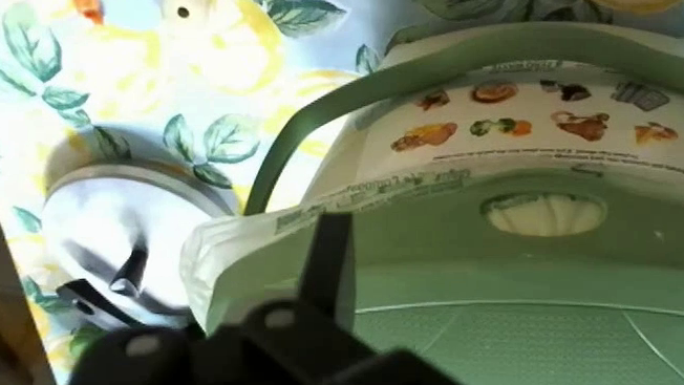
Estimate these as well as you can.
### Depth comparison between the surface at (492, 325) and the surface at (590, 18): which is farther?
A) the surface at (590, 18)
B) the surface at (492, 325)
A

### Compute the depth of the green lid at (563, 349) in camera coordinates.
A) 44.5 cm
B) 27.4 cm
B

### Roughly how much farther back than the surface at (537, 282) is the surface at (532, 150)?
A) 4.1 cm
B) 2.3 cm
A

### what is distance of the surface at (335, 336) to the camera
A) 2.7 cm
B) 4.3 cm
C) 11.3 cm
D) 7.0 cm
C

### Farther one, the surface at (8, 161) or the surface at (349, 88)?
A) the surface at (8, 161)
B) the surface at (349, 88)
A

